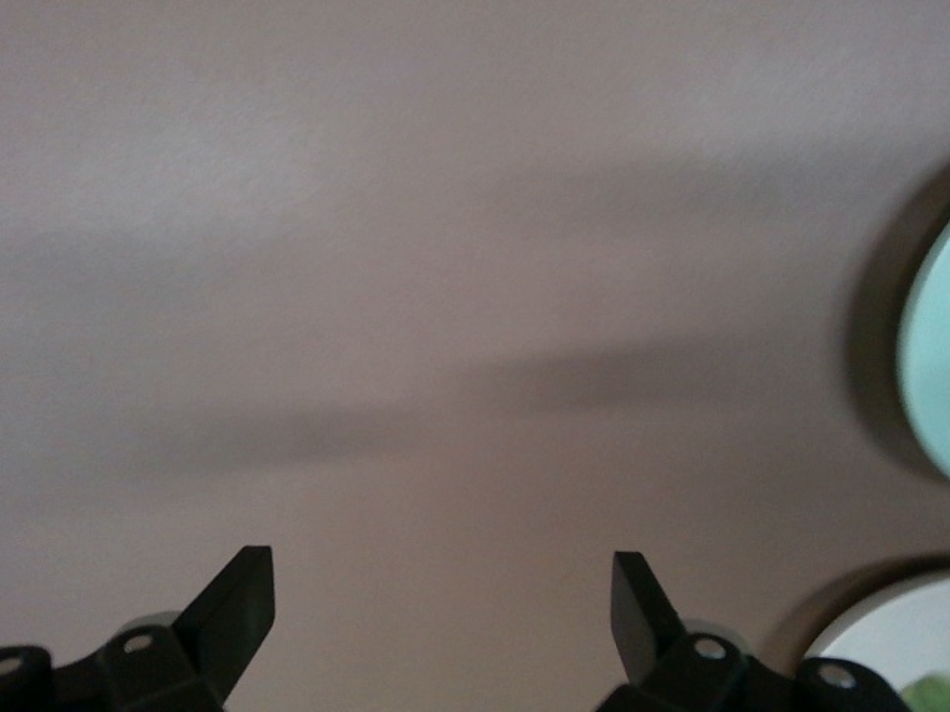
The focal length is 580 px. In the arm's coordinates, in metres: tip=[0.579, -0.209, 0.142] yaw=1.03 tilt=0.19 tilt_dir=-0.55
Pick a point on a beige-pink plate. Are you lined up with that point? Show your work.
Beige-pink plate: pixel (876, 645)
Where the gripper would land: (460, 406)
Offset right in the picture ≈ 0.249 m
Offset up in the picture ≈ -0.160 m
Picture right, in the arm's axes = (cos(yaw), sin(yaw)) = (cos(1.03), sin(1.03)) = (0.515, 0.857)
Picture up, in the arm's axes = (-sin(yaw), cos(yaw)) = (-0.857, 0.515)
Move = offset right × picture right + offset up × picture up = 0.249 × (0.515, 0.857) + (-0.160) × (-0.857, 0.515) = (0.265, 0.131) m
New position = tip + move = (0.579, -0.209) + (0.265, 0.131) = (0.844, -0.078) m
Distance to move = √(0.265² + 0.131²) = 0.296 m
Lined up (within 0.02 m)? 0.296 ≥ 0.02, so no
